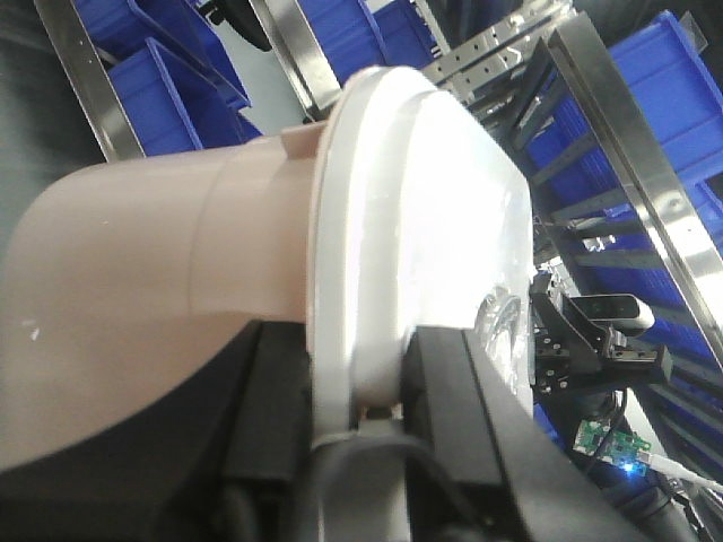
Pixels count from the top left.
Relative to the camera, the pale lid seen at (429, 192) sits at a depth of 0.114 meters.
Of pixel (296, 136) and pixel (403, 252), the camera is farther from pixel (296, 136).
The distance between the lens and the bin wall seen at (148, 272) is 0.120 meters.
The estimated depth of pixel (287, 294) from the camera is 0.114 meters.
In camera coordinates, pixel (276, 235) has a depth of 0.116 meters.
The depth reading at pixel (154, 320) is 0.117 meters.
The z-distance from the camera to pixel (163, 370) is 0.115 meters.
